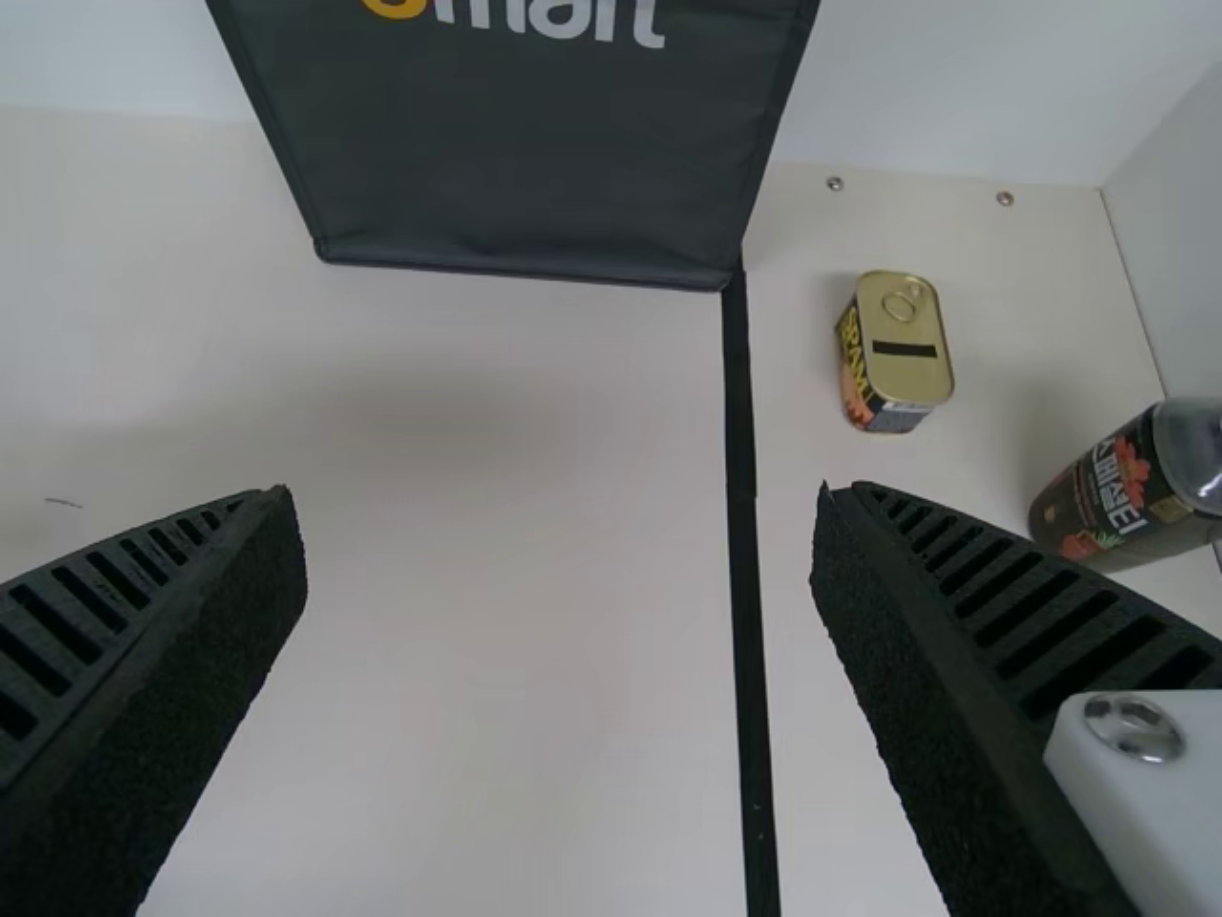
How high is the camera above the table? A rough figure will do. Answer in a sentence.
The camera is 433 millimetres above the table.
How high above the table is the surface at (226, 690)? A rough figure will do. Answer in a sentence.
The surface at (226, 690) is 337 millimetres above the table.
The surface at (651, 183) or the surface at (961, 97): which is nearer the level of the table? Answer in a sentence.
Of the surface at (651, 183) and the surface at (961, 97), the surface at (961, 97) is lower.
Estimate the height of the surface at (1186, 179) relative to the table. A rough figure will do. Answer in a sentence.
Measured up from the table, the surface at (1186, 179) is at 67 millimetres.
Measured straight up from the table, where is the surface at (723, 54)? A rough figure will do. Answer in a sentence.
The surface at (723, 54) is 182 millimetres above the table.
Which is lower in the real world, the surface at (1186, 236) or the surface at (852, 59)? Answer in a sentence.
The one that's lower is the surface at (1186, 236).
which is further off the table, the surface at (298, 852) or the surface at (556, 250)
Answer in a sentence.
Of the surface at (298, 852) and the surface at (556, 250), the surface at (556, 250) is higher.
